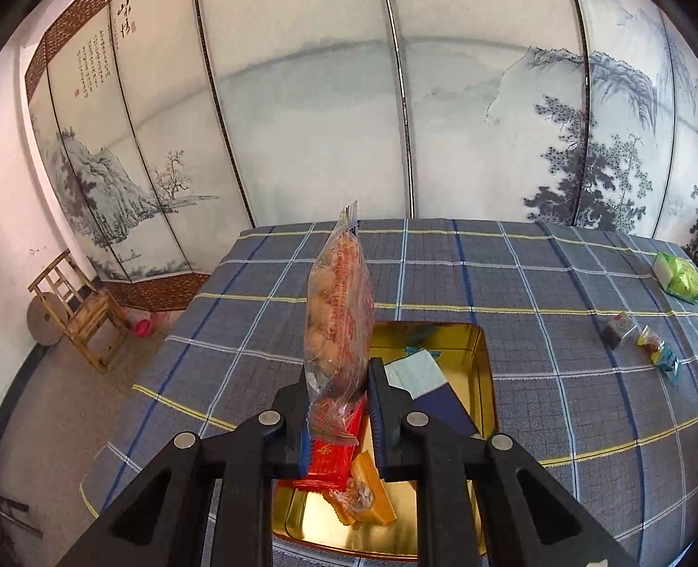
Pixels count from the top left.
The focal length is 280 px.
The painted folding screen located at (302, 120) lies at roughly 63.3 cm from the camera.
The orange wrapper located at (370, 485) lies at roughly 18.3 cm from the camera.
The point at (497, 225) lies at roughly 54.1 cm from the camera.
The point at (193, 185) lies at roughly 84.3 cm from the camera.
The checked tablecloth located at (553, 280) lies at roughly 38.6 cm from the camera.
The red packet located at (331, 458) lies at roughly 20.7 cm from the camera.
